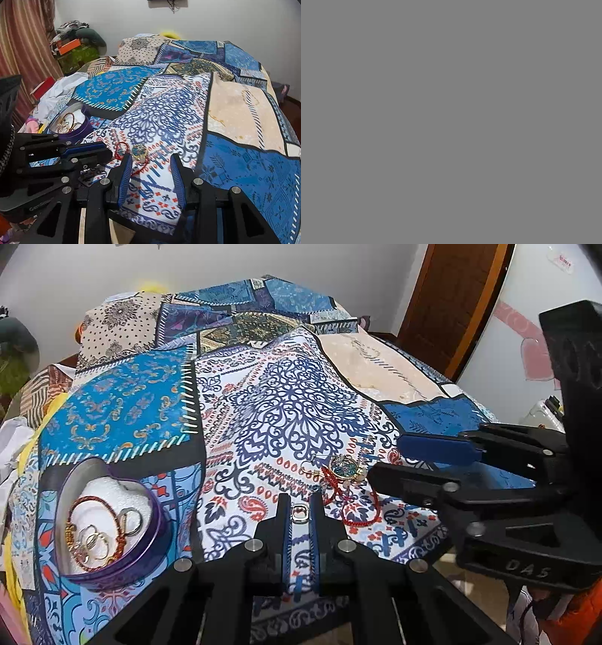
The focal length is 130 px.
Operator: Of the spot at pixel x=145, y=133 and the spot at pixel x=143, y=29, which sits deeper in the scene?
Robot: I'd go with the spot at pixel x=143, y=29.
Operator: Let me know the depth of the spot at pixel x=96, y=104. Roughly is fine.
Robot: About 30 cm.
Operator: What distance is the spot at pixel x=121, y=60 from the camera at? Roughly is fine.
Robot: I'd say 59 cm.
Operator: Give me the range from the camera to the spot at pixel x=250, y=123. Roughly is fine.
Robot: I'd say 17 cm.
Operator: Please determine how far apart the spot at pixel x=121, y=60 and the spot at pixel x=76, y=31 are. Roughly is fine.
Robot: Just about 122 cm.
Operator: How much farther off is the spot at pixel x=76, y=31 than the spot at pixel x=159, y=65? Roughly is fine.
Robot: About 65 cm further away.
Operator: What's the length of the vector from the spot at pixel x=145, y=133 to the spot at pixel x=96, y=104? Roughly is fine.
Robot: Estimated: 20 cm.
